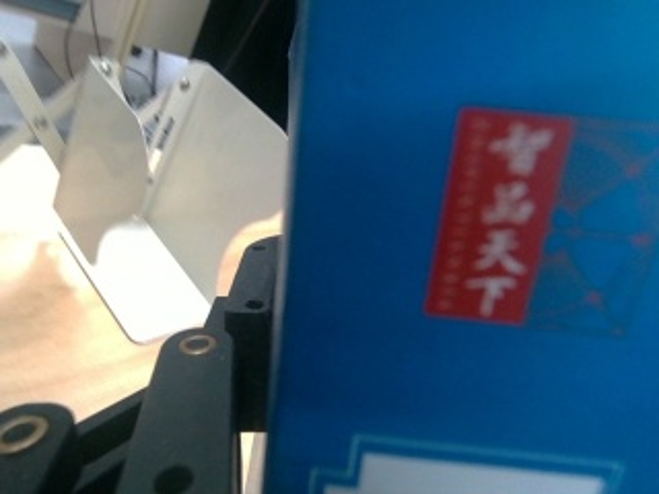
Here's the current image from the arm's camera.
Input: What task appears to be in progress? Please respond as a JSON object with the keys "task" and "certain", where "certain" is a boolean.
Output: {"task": "handling a blue book-like item near a metal stand, possibly to place it in the stand or after removing it", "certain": false}
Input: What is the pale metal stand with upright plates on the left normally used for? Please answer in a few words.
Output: Holding books or documents upright.
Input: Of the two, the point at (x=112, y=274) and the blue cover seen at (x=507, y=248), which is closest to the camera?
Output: blue cover seen at (x=507, y=248)
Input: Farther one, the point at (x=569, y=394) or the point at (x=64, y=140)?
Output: point at (x=64, y=140)
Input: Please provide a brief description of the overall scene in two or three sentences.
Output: A blue, book-like item bearing a red label with white Chinese characters fills the right side of the view, next to black jointed gripper parts. To the left, a pale metal stand with upright plates rests on a light wood-toned surface. Some cables and darker objects are visible in the background.
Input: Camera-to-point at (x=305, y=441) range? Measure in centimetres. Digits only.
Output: 6.1
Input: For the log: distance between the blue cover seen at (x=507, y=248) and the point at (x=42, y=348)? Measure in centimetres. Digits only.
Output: 32.6
